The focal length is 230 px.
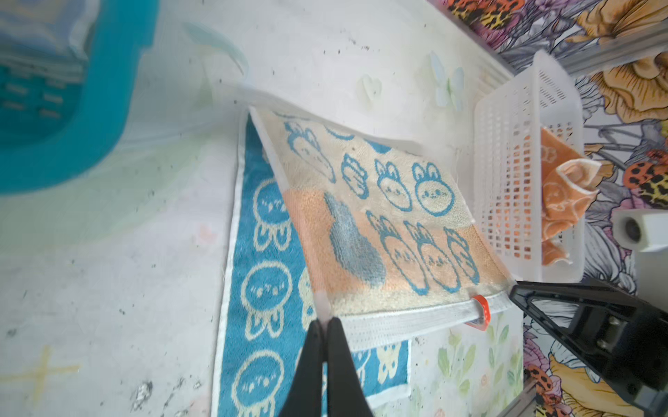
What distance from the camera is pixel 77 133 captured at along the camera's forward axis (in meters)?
0.08

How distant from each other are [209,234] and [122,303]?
0.07 metres

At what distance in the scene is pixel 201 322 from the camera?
195mm

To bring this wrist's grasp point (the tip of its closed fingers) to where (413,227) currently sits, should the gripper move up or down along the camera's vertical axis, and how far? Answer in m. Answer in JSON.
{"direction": "up", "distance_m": 0.028}

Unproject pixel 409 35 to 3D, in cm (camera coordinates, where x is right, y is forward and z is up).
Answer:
(12.5, 35.0, 23.0)

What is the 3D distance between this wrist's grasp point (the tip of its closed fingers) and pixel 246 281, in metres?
0.14

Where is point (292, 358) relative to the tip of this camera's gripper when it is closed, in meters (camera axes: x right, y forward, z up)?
(-0.032, 0.144, -0.099)

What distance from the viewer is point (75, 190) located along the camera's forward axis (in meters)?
0.16

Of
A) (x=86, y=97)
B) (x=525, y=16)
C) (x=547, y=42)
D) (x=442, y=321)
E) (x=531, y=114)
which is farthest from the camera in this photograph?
(x=547, y=42)

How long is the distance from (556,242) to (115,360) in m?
0.70

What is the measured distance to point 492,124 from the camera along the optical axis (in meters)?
0.41

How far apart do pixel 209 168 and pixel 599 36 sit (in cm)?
79.7

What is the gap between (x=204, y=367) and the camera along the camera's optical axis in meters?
0.20

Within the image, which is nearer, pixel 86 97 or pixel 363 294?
pixel 86 97

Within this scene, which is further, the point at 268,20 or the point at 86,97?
the point at 268,20

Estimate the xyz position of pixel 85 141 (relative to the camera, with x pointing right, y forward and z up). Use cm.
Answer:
(-8.6, 8.4, 2.0)

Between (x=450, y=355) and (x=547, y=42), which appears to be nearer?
(x=450, y=355)

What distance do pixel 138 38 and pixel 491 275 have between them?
30.1 centimetres

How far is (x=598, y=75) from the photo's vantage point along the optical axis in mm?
540

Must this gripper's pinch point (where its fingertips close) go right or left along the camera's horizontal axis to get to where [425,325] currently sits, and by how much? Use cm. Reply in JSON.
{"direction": "right", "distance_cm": 6.1}

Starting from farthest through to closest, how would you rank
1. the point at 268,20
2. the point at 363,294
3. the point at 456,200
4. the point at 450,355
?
1. the point at 450,355
2. the point at 456,200
3. the point at 268,20
4. the point at 363,294

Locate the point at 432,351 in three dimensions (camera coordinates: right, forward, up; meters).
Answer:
(0.166, 0.364, -0.219)

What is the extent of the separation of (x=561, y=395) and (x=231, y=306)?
81.5cm

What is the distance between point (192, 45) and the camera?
0.20m

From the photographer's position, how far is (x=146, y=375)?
0.17 metres

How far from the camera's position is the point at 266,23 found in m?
0.23

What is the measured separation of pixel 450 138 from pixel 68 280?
481 millimetres
